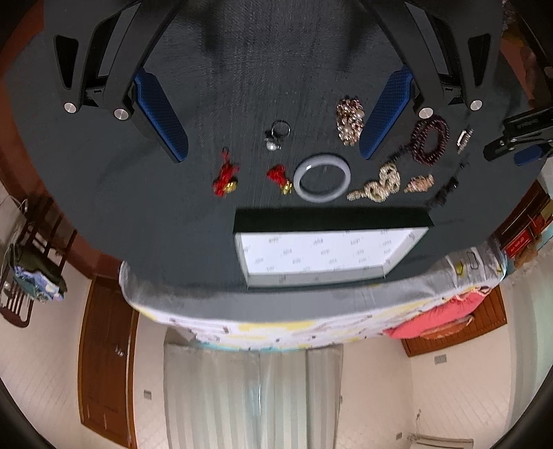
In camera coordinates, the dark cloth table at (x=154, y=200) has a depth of 263 mm.
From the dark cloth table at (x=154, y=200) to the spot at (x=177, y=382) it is 1956 mm.
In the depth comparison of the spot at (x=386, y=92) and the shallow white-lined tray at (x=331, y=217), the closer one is the spot at (x=386, y=92).
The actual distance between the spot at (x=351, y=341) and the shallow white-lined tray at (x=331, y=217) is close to 2088 mm.
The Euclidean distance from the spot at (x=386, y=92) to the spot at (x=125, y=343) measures 2441 mm.
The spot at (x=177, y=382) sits 1314 mm from the camera.
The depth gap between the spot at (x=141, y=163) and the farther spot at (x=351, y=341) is 1571 mm.
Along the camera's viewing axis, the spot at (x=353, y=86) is 158 mm out.
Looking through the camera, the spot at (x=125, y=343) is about 1442 mm away.
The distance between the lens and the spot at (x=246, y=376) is 1448 mm.
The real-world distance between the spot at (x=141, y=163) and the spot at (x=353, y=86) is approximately 245 mm.
